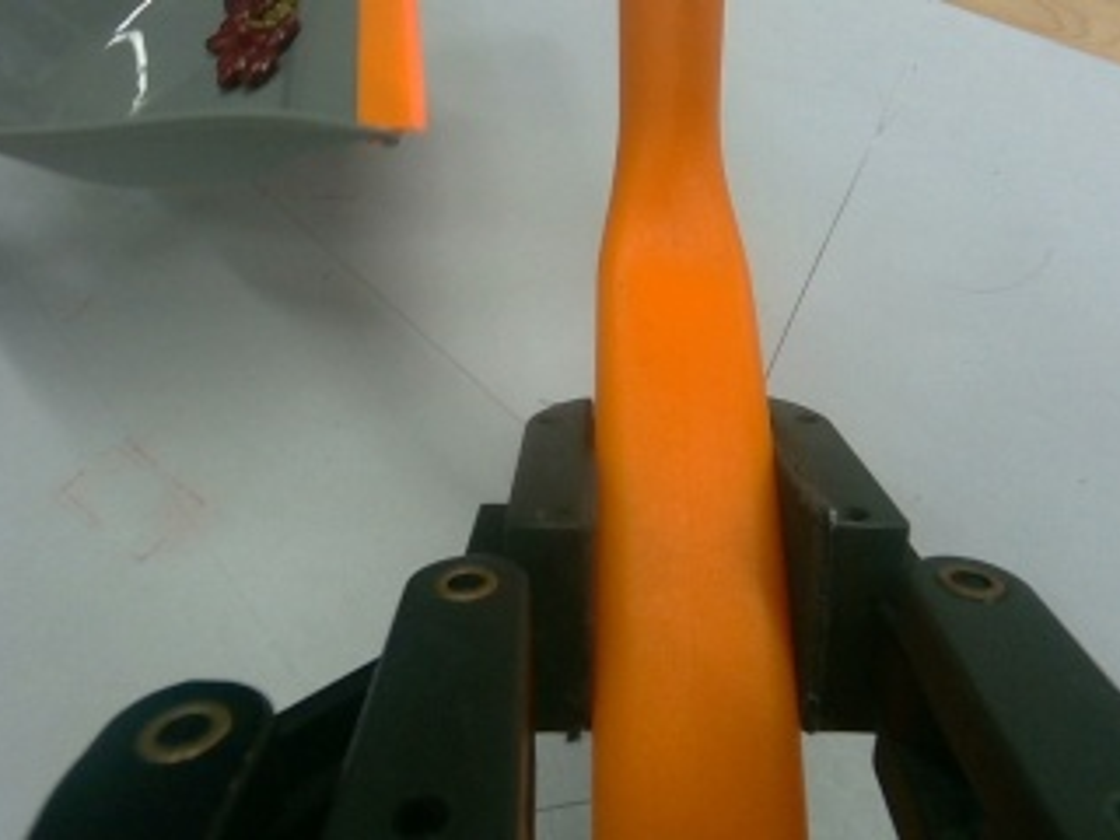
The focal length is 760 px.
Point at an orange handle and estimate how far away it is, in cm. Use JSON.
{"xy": [694, 680], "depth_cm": 7.8}
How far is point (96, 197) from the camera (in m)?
0.313
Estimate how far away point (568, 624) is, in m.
0.078
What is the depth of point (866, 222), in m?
0.275
